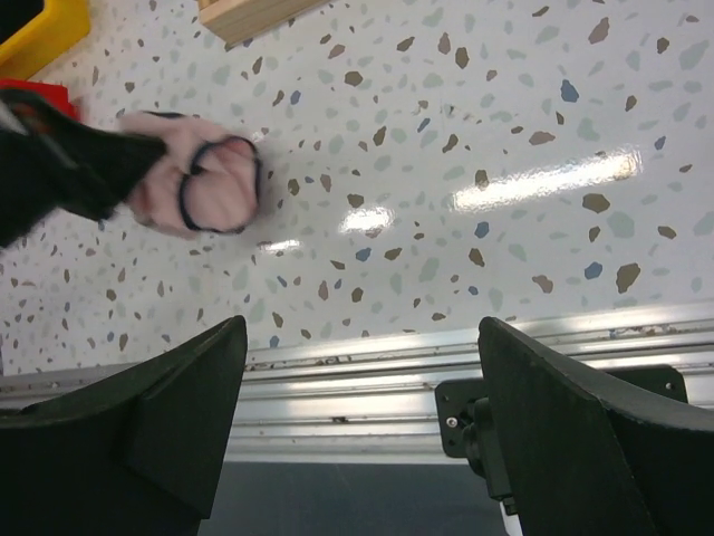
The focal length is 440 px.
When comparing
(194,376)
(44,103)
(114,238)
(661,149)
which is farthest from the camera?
(114,238)

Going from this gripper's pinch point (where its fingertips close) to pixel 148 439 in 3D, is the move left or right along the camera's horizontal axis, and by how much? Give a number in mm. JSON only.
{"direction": "left", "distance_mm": 39}

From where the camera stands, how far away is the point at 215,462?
0.117 metres

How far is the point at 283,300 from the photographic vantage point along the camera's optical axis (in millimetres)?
492

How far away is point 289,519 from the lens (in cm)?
48.4

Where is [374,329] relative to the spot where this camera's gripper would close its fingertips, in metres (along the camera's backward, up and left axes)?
(-0.301, -0.038, -0.010)

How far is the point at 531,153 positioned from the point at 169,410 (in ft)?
1.246

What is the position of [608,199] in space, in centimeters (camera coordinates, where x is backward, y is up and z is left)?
(-36.7, 6.4, -20.5)

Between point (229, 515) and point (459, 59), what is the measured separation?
22.07 inches

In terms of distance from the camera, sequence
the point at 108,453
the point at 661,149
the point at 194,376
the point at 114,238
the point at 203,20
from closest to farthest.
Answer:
the point at 108,453 < the point at 194,376 < the point at 661,149 < the point at 203,20 < the point at 114,238

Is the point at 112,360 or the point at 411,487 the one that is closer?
the point at 411,487

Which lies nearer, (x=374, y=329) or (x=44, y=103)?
(x=44, y=103)

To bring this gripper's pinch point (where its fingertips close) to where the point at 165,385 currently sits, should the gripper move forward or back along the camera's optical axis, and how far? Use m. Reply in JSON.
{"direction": "back", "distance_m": 0.061}

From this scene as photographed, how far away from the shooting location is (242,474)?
510 mm

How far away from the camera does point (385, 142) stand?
1.458 feet

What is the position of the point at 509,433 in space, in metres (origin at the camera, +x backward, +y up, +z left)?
(-0.117, -0.043, -0.039)

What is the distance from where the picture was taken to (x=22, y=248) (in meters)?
0.679

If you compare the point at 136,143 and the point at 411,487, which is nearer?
the point at 136,143

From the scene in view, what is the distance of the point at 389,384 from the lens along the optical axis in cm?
44.4

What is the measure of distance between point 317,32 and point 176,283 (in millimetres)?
341

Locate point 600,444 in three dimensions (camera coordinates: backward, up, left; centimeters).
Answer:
(-7.2, -2.8, -3.9)

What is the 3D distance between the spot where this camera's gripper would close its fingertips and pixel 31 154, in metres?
0.286

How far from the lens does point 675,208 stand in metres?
0.348

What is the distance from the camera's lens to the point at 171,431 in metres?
0.091

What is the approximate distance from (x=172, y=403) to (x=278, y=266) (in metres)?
0.409

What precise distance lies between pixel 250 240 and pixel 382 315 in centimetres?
18.2

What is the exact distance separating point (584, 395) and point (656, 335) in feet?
1.113
